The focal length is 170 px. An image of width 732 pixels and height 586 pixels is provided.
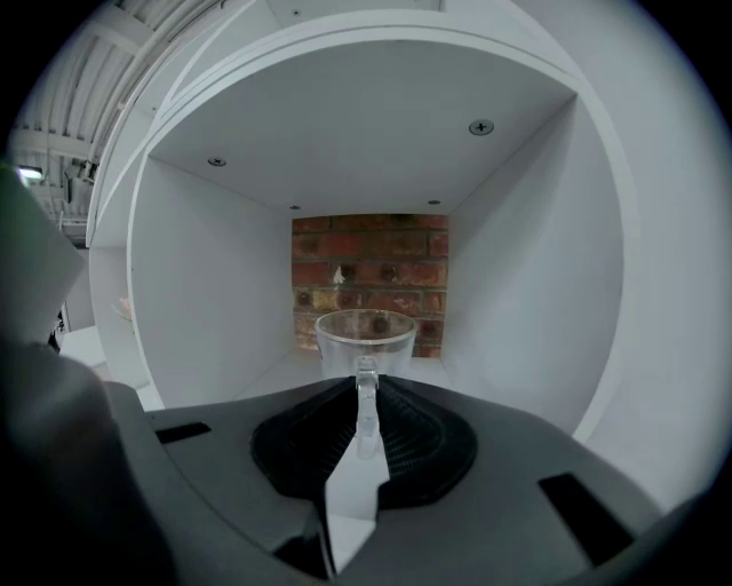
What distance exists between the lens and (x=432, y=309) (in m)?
0.34

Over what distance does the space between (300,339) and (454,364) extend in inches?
13.15

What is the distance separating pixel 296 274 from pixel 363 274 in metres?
0.15

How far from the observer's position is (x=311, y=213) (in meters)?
0.24

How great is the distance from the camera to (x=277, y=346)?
24.6cm

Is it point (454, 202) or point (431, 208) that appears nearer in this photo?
point (454, 202)

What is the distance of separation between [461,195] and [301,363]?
12.31 inches

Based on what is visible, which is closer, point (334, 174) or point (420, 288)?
point (334, 174)

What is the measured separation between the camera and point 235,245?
159 millimetres

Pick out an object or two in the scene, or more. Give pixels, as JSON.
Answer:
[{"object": "clear cup", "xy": [367, 335]}]

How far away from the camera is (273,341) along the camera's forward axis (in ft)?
0.78

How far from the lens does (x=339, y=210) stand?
23.3 centimetres

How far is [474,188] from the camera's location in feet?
0.46

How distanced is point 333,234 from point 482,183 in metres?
0.28

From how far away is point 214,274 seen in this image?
0.14 metres

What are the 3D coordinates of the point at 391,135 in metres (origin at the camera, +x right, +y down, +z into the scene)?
(0.015, -0.099, 0.087)

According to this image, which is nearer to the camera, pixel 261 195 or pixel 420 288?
pixel 261 195

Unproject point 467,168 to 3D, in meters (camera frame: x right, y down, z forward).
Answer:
(0.080, -0.099, 0.111)
